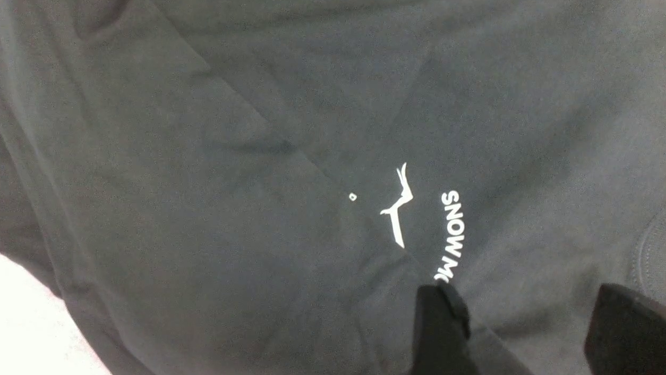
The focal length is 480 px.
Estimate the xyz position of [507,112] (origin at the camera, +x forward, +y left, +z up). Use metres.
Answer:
(0.263, -0.096, 0.041)

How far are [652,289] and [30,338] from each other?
372 mm

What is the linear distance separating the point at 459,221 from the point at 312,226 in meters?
0.09

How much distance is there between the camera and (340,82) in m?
0.29

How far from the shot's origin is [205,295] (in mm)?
288

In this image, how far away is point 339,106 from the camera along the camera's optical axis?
11.36 inches

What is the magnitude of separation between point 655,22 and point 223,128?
25.9 centimetres

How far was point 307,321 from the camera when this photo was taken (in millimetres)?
283

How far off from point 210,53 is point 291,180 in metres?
0.10

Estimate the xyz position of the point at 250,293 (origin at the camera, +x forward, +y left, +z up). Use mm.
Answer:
(288, 49, -63)

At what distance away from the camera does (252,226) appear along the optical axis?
11.55 inches

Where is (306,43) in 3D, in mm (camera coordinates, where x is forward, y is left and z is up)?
(301, 16, 89)

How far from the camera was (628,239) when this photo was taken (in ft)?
0.81

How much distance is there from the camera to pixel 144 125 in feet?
1.02

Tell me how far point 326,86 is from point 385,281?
0.12m

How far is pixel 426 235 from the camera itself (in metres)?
0.26

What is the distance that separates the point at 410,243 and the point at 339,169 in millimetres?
61

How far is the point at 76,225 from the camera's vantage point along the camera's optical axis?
30.3 cm
